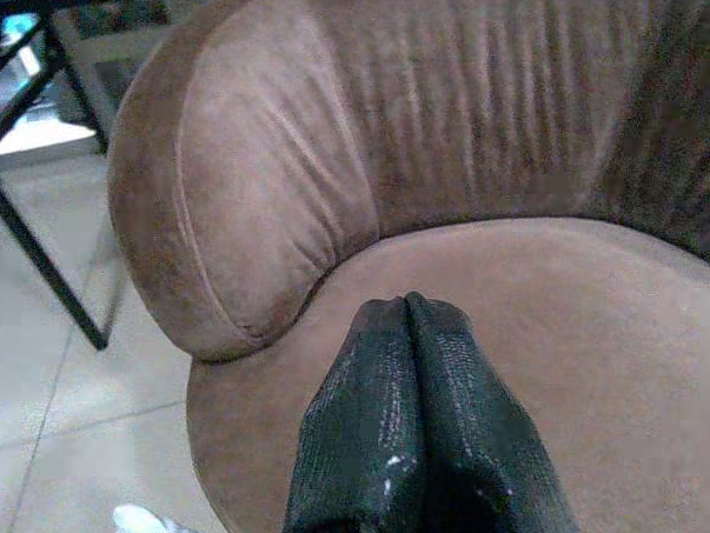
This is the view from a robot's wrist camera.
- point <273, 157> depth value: 535 mm
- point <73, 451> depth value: 923 mm
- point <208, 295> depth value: 480 mm
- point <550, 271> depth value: 594 mm
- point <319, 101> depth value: 577 mm
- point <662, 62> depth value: 573 mm
